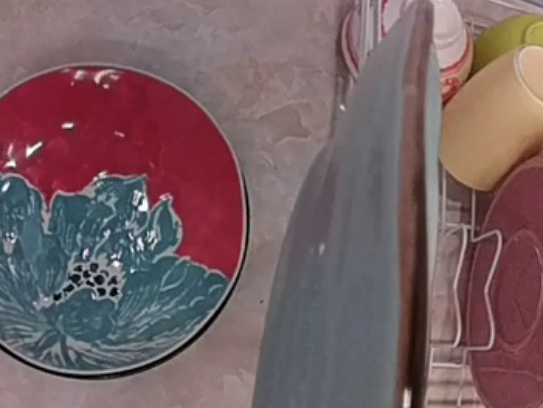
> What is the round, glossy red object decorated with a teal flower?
A decorated plate.
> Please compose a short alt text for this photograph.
A floral red plate on a grey surface beside a wire rack of dishware, with a blue-grey object in the foreground.
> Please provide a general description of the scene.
A glossy red plate with a teal flower design lies on a mottled grey surface. A blue-grey object with a brown edge rises in the foreground, partly blocking the view. To the right, a white wire rack holds several items, including a pale yellow cup and a dull reddish round piece.
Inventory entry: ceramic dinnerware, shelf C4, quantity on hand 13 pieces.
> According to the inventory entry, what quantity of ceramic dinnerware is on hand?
13 pieces.
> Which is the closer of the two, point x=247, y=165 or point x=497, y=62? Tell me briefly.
It looks like point x=497, y=62 is nearer.
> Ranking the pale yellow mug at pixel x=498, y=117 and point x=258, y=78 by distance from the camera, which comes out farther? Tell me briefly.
Farther: point x=258, y=78
